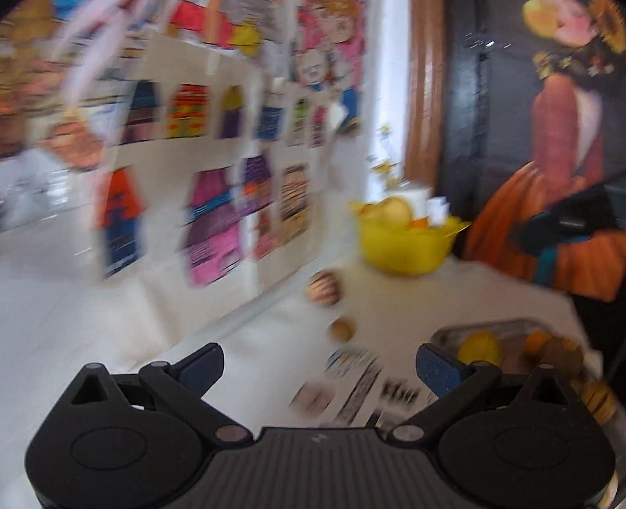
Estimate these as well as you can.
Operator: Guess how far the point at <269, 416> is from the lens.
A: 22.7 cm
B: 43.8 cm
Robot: A
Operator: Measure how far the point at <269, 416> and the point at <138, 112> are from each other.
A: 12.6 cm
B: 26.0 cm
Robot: B
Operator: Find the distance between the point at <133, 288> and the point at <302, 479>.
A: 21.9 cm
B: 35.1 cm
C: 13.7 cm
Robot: A
